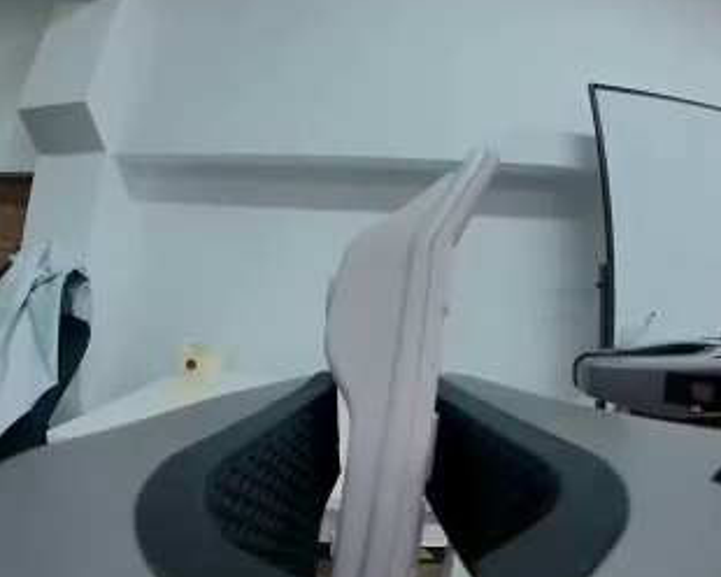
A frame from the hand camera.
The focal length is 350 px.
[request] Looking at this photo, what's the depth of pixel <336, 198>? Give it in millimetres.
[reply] Around 1215 mm.
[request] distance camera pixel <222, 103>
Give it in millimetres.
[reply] That's 1066 mm.
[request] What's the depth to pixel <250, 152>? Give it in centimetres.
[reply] About 106.6 cm from the camera.
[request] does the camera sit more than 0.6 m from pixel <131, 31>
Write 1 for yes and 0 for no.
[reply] 1
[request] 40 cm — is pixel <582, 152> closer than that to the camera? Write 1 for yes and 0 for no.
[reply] 0
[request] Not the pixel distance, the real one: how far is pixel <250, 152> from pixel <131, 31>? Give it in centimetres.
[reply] Roughly 77.7 cm.
